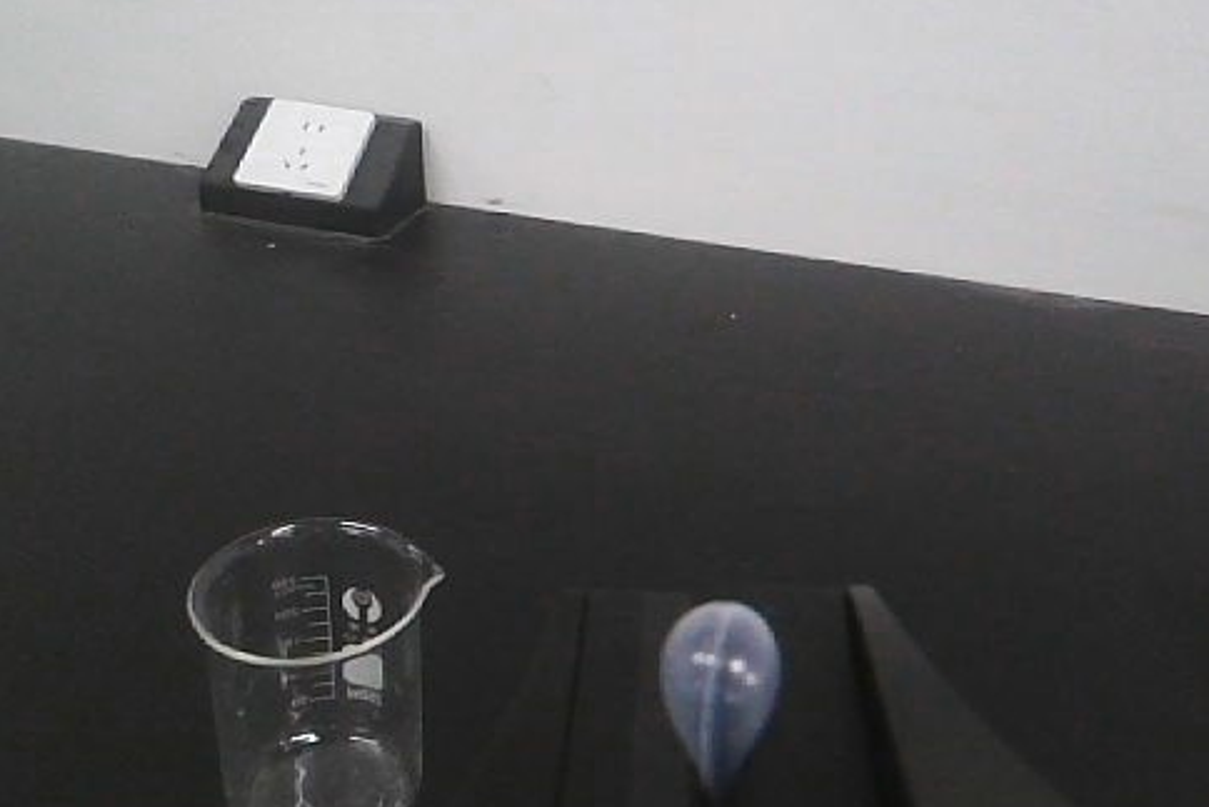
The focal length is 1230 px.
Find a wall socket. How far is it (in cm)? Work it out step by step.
Pixel: (318, 161)
Edge pixels: (251, 140), (360, 159)
Size in pixels = sqrt((360 - 251)**2 + (159 - 140)**2) = 111 px
Actual size ~ 8.6 cm
Depth = focal length * actual size / size in pixels = 1230 * 8.6 / 111 = 95.3 cm
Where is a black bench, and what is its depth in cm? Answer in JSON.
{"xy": [1037, 495], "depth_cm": 67.9}
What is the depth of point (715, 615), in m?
0.105
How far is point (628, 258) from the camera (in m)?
0.927
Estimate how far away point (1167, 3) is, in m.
0.829
